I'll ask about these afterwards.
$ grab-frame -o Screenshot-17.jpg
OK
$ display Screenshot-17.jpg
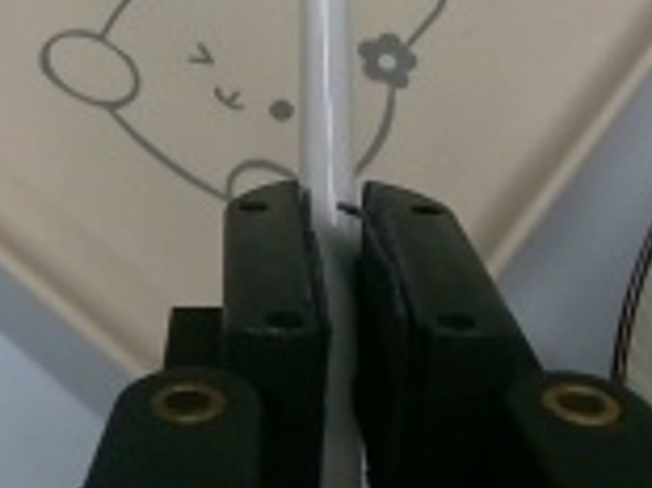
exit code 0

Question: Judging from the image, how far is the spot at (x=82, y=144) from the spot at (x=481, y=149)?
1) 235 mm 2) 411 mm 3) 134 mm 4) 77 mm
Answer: 4) 77 mm

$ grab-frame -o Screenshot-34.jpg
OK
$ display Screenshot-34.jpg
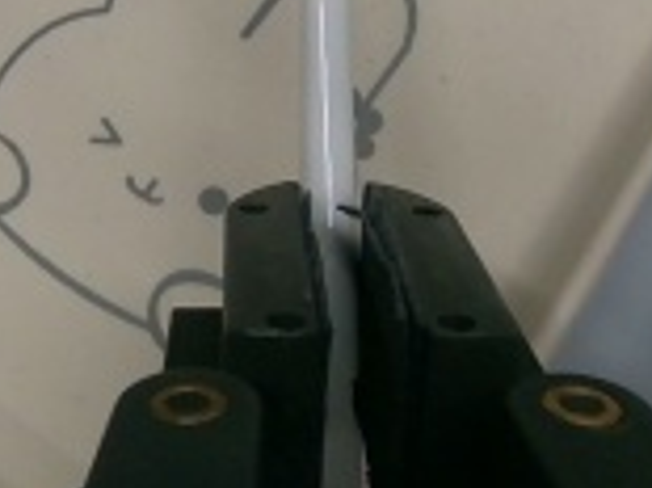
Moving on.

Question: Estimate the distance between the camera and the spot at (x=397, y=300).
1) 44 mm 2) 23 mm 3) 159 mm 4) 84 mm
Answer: 4) 84 mm

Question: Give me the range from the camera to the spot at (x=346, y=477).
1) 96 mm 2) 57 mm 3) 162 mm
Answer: 1) 96 mm

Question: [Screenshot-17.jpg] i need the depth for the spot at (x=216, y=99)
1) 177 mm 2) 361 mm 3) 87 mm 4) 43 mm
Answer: 1) 177 mm

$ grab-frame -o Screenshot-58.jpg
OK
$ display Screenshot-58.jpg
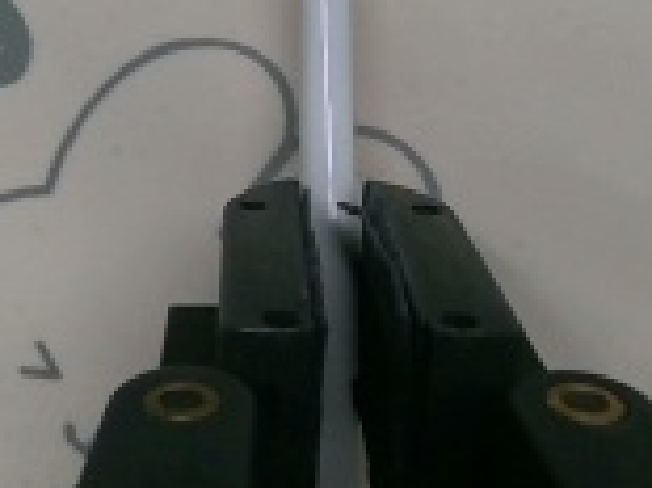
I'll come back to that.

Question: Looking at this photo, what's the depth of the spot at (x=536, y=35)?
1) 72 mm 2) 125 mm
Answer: 2) 125 mm

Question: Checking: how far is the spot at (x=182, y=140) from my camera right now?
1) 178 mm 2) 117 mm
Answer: 2) 117 mm

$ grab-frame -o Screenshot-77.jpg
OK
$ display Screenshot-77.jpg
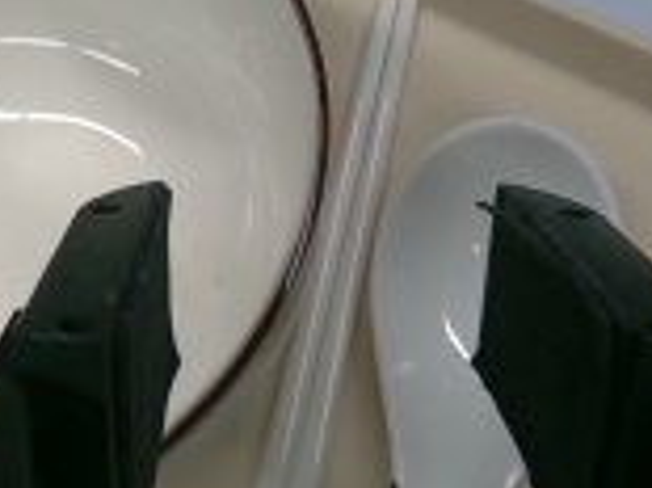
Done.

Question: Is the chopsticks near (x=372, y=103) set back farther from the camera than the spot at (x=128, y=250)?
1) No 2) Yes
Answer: 2) Yes

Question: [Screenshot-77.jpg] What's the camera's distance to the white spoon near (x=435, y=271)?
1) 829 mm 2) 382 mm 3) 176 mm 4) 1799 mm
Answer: 3) 176 mm

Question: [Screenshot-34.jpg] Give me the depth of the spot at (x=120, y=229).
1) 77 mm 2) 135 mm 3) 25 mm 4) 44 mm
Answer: 2) 135 mm

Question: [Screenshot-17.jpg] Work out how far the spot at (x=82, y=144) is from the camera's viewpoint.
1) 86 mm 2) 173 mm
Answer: 2) 173 mm

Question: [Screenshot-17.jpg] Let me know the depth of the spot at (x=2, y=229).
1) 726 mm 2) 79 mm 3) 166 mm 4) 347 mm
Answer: 3) 166 mm

